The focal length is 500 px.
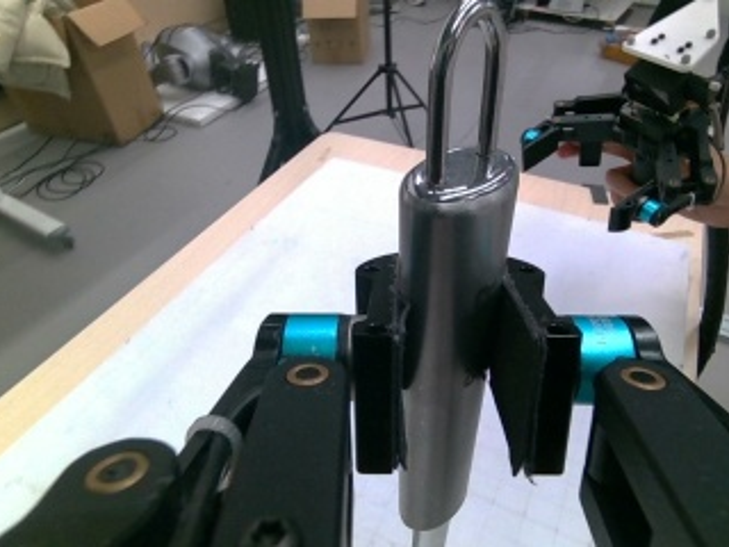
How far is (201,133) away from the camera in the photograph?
228.4 centimetres

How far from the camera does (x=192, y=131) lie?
7.550 feet

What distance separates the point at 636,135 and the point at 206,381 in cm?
42.8

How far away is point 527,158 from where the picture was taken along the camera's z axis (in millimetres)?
394

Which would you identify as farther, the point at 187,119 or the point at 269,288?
the point at 187,119

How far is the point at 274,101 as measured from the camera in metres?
1.54

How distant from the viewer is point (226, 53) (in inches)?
98.65

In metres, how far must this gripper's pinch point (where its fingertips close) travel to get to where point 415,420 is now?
0.03

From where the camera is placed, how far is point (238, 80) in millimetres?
2414

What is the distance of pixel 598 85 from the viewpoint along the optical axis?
8.292 ft

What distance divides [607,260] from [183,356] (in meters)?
0.47

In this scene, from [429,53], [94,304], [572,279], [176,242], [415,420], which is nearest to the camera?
[415,420]

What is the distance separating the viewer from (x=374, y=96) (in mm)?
2373

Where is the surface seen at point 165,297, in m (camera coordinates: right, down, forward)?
(-0.220, 0.027, 0.563)

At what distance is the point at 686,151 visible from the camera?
13.90 inches

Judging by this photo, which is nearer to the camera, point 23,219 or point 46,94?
point 23,219

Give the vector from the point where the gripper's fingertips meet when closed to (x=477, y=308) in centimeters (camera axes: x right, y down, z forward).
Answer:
(0.5, -0.1, -1.8)

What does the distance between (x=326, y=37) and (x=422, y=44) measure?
0.67m

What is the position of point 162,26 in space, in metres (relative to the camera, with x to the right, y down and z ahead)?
(-1.142, -1.407, 2.877)

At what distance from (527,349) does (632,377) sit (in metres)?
0.02

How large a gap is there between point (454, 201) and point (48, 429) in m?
0.49

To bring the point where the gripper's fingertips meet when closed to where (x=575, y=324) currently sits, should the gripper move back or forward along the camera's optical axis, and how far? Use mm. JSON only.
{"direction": "back", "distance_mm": 31}

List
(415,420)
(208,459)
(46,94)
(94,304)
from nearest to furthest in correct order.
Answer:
1. (208,459)
2. (415,420)
3. (94,304)
4. (46,94)

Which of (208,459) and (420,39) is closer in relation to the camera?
(208,459)

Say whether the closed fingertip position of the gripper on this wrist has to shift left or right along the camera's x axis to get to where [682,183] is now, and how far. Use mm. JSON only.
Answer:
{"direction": "right", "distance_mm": 204}

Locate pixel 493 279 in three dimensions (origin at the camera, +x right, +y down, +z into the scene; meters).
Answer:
(0.025, 0.001, 0.094)

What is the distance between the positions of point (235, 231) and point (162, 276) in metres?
0.11
